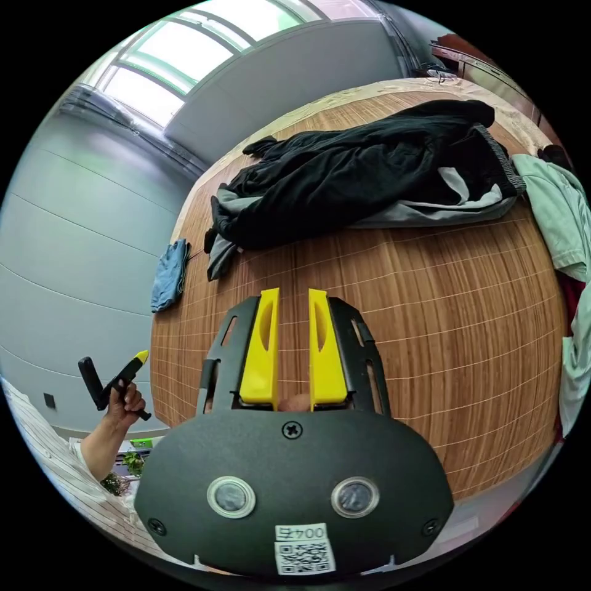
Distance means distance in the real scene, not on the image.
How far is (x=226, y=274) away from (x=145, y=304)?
4.024 ft

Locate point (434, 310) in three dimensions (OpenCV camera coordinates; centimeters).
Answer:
(21.4, 1.6, 21.5)

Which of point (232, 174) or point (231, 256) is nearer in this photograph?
point (231, 256)

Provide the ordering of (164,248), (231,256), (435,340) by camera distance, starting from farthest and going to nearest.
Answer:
(164,248)
(231,256)
(435,340)

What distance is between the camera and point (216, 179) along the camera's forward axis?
0.80m

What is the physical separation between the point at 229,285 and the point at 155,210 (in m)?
1.66

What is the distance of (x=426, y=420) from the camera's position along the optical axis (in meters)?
0.18

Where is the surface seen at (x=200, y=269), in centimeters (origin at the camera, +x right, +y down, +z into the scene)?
(-35.8, -11.2, 57.4)

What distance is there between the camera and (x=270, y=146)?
0.52 meters

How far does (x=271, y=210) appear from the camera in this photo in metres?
0.30

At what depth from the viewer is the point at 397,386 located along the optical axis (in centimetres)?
21.5

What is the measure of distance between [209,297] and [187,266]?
276 millimetres

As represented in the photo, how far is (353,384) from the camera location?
0.06 metres

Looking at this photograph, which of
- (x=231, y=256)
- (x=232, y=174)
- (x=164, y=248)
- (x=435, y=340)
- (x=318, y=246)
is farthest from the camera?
(x=164, y=248)

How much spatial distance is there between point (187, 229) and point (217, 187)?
0.27 meters

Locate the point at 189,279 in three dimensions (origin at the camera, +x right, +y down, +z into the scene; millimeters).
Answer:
(-430, -83, 606)

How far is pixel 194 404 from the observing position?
44.1 centimetres

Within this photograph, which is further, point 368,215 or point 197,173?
point 197,173

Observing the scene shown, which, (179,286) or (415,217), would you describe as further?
(179,286)

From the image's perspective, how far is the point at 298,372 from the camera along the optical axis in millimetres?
299

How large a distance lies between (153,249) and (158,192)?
66.8cm

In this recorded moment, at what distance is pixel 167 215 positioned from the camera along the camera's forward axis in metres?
1.33

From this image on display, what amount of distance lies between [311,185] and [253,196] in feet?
0.72
